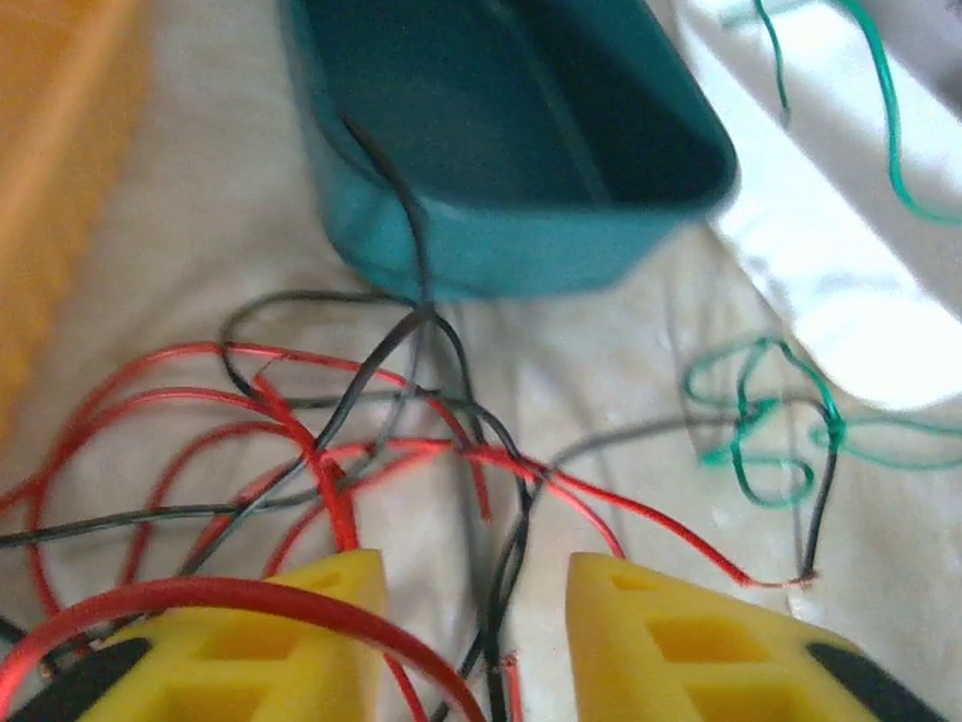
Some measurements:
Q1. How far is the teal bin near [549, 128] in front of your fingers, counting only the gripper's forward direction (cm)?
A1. 25.7 centimetres

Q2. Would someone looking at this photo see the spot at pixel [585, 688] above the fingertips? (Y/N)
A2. N

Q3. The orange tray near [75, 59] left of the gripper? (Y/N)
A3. Y

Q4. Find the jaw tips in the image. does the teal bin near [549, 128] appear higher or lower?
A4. higher

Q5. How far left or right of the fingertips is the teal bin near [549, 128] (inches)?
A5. 1.5 inches right

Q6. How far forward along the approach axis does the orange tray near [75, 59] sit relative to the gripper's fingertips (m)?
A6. 0.107 metres

